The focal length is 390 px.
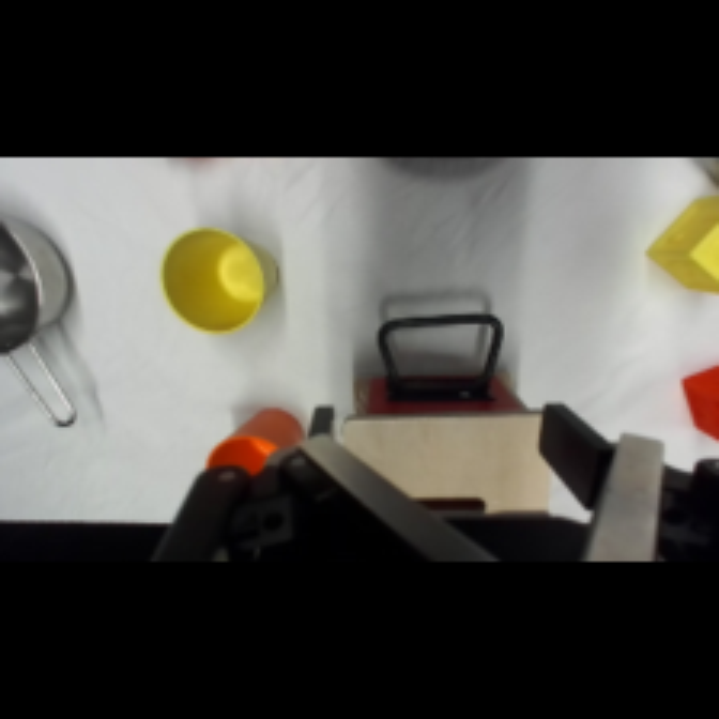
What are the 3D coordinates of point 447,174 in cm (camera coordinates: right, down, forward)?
(7.6, -16.6, 34.0)

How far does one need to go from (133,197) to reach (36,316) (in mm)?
136

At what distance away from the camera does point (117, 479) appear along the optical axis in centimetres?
44.8

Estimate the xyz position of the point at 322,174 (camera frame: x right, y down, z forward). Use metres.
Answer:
(-0.034, -0.169, 0.345)

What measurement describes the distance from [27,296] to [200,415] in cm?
20.8

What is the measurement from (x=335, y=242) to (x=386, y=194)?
6.2cm

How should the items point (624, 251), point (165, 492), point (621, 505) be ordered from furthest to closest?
point (165, 492) > point (624, 251) > point (621, 505)

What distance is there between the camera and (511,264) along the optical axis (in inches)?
14.14

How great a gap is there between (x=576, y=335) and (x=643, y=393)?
0.308 ft

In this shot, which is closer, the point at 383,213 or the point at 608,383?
the point at 383,213

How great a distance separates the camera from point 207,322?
321 millimetres

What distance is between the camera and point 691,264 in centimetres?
31.3

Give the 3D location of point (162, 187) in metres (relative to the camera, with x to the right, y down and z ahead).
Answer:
(-0.182, -0.162, 0.355)

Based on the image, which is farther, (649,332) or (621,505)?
(649,332)

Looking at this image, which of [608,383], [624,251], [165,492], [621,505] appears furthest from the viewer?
[165,492]

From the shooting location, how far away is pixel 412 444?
290 mm

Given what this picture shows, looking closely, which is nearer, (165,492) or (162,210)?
(162,210)

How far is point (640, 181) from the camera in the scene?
0.334m

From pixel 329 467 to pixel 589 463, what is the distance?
78 mm

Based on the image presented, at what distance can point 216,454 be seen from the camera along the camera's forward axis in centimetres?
34.8

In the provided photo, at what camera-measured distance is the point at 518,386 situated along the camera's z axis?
392mm

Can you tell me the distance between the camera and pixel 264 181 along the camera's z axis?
348 mm

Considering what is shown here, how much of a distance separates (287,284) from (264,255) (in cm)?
4.2
